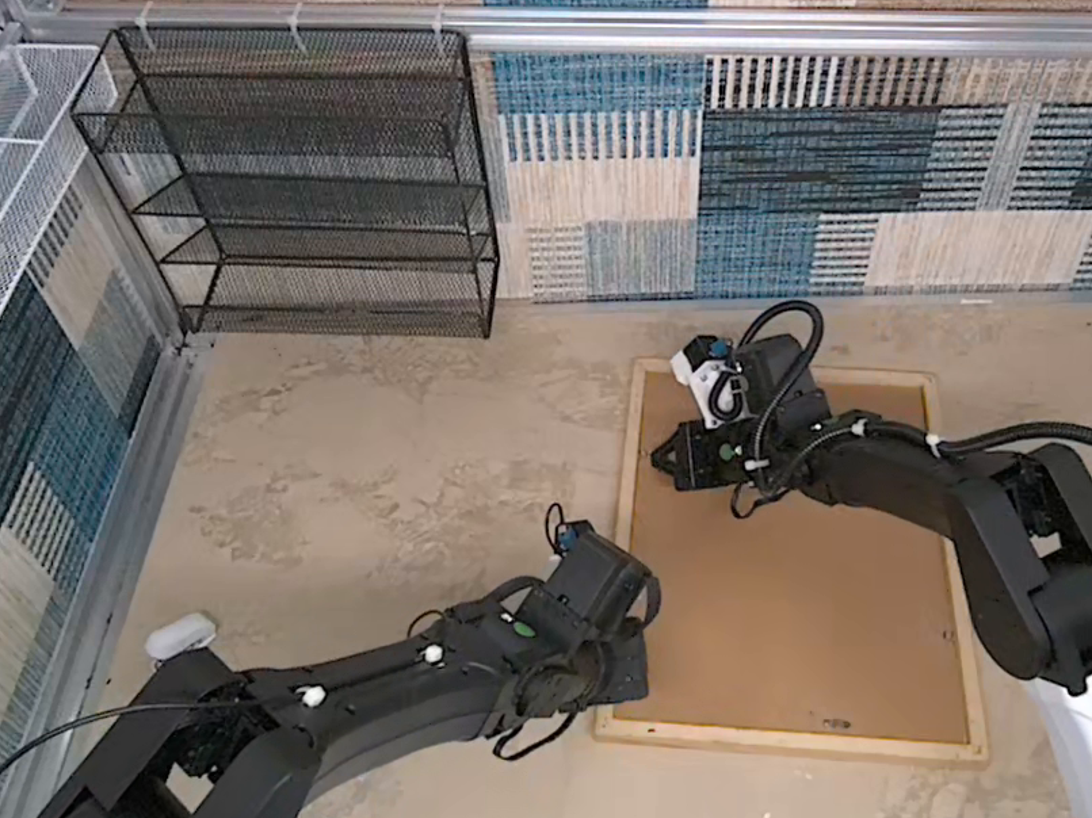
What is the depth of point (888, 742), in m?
0.87
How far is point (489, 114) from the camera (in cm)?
107.7
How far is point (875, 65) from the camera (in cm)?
104.4
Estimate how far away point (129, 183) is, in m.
1.12
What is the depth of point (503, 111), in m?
1.07
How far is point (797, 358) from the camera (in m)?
0.89
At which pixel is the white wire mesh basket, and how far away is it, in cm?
(0, 175), 87.3 cm
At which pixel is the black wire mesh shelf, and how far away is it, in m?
(278, 180), 1.124 m
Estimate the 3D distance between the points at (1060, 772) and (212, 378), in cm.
96.3
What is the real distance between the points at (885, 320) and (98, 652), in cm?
91.6
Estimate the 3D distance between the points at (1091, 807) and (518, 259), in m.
0.83
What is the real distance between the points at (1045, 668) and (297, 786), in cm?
43.5
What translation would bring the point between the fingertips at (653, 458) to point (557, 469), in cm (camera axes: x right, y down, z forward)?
-10.2, 1.3, 2.4
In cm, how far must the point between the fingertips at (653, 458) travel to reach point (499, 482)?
16.4
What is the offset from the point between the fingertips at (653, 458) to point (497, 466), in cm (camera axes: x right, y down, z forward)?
-16.5, 1.0, 2.3
